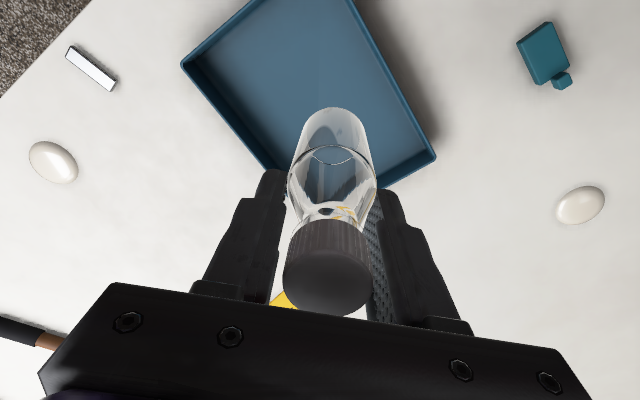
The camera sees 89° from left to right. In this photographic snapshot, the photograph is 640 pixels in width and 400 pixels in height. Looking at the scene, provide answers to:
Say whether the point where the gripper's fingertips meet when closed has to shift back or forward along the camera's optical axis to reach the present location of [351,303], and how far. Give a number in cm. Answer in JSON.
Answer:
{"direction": "back", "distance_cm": 6.0}

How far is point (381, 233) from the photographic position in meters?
0.12

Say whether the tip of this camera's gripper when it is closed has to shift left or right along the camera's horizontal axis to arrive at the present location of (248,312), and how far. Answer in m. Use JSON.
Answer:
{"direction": "left", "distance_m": 0.017}

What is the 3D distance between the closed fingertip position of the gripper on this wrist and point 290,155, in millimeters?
230

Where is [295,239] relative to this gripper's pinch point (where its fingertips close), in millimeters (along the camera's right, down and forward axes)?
(-10, 9, -56)

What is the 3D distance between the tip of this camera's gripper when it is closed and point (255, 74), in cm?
23.1

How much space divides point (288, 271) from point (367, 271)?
0.84 inches

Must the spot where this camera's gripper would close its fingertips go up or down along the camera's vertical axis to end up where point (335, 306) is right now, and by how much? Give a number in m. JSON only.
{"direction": "down", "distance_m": 0.028}

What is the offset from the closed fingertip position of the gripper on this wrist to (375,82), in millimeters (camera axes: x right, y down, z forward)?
(54, -123, 179)

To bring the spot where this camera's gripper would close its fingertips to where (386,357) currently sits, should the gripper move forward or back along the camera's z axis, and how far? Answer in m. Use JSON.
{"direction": "back", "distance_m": 0.093}

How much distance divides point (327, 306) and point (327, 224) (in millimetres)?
24

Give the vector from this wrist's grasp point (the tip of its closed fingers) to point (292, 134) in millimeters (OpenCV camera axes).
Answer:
(-34, -75, 208)

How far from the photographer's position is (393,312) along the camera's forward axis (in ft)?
0.32

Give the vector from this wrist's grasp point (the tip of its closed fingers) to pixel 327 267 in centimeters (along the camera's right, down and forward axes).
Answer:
(-0.1, 1.6, -6.6)

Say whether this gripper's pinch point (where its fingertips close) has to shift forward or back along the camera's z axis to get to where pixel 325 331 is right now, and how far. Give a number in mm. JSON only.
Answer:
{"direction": "back", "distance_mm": 91}

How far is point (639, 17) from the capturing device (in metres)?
0.30

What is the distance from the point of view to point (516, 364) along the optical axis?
0.212ft

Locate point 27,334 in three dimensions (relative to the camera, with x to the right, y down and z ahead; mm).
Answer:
(-471, 217, 523)

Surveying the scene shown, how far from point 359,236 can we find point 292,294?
2.6cm

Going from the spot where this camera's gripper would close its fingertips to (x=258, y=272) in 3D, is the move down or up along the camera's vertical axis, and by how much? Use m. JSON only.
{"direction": "down", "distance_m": 0.017}
